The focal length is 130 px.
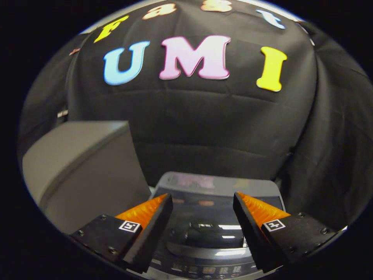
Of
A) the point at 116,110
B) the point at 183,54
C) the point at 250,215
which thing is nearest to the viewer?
the point at 250,215

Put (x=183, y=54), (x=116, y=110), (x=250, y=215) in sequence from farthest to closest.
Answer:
(x=116, y=110)
(x=183, y=54)
(x=250, y=215)

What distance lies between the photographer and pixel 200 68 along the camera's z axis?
0.563 meters

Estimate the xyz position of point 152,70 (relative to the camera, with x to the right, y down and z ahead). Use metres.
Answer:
(-0.217, -0.459, 0.598)

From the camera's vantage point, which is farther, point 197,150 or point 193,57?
point 197,150

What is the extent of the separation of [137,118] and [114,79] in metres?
0.366

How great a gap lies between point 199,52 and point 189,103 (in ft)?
1.157

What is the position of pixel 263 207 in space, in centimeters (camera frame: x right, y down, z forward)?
(7.4, 7.9, 8.9)

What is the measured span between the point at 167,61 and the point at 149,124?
0.452 metres

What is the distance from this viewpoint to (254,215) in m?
0.080

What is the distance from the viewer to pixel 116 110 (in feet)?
2.424

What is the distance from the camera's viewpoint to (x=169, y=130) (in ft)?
2.485

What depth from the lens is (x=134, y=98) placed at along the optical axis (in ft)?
2.255

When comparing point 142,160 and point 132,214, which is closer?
point 132,214

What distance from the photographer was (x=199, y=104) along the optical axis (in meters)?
0.658

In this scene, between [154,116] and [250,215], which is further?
[154,116]

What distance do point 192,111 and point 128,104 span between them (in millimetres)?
414

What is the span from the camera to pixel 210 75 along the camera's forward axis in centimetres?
56.9

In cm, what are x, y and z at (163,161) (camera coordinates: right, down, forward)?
(-17.0, 17.1, 87.3)

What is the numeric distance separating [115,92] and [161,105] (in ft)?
1.188

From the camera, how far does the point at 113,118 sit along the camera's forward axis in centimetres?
76.7

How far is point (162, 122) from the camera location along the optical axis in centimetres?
74.0

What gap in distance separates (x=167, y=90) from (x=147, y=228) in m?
0.700
